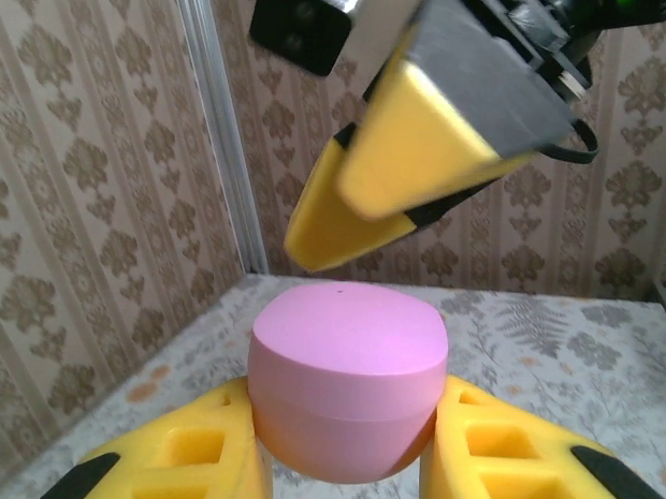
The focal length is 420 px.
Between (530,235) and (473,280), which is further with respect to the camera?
(473,280)

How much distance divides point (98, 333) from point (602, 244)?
2.523 ft

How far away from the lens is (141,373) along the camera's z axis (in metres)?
0.608

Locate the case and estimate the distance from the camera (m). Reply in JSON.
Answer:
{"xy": [348, 373], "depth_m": 0.066}

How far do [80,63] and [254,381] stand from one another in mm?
642

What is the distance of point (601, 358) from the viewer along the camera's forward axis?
1.666 feet

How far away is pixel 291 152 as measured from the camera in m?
0.787

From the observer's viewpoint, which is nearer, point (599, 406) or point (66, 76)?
point (599, 406)

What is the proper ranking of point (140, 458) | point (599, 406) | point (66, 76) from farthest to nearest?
point (66, 76)
point (599, 406)
point (140, 458)

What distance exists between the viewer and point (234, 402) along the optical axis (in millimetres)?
81

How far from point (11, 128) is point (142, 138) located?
0.618 ft

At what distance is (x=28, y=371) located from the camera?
51.3 cm

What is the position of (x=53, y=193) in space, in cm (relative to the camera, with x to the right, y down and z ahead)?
(-35.9, -7.2, 53.4)

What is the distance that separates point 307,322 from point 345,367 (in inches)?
0.57

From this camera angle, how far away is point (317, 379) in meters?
0.067

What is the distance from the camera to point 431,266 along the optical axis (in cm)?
77.5

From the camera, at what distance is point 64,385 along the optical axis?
0.555 m

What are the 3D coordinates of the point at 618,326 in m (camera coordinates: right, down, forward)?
(0.385, 0.105, 0.557)
